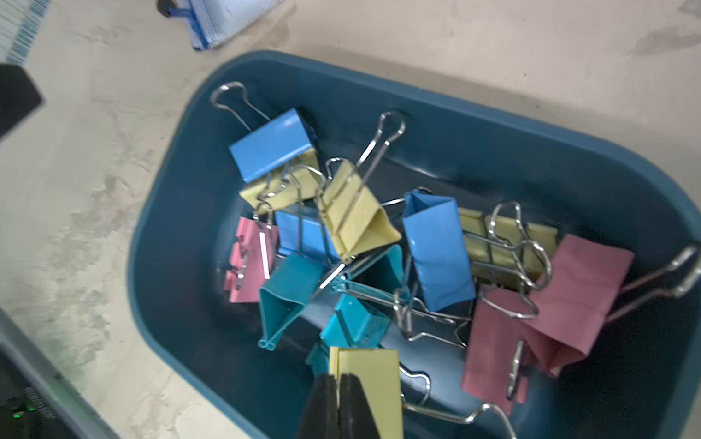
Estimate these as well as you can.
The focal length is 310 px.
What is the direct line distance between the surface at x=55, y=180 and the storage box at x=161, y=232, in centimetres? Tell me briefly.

roughly 22.8 centimetres

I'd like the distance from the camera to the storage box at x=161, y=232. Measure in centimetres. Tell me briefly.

18.3 centimetres from the camera.

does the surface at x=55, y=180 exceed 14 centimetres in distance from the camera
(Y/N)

Y

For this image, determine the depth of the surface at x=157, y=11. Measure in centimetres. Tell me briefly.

It's roughly 29.5 centimetres from the lens.

